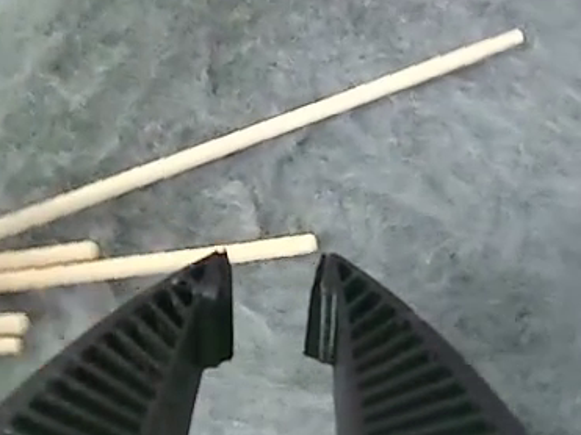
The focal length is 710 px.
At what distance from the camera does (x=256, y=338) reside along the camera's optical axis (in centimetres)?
20.5

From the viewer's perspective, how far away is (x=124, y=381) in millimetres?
102

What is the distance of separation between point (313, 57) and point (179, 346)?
135mm

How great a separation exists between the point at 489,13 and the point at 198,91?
0.312 ft

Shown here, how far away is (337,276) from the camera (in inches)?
5.06

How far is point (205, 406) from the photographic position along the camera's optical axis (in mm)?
201

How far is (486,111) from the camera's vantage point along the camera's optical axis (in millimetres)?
216

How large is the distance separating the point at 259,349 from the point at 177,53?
0.318ft

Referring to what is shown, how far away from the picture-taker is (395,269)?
0.680 ft

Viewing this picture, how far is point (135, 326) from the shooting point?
0.369 ft

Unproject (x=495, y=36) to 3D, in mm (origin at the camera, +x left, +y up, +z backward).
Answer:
(-64, 56, -221)

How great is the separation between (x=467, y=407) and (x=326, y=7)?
160 mm

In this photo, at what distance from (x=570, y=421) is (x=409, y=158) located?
82 millimetres

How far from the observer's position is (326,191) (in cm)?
21.3

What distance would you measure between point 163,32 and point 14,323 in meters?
0.101

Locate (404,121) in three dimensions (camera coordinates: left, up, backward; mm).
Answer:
(-35, 29, -217)

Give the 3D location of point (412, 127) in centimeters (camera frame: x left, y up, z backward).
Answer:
(-3.7, 2.7, -21.6)

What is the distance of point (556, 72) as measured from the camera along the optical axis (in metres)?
0.218
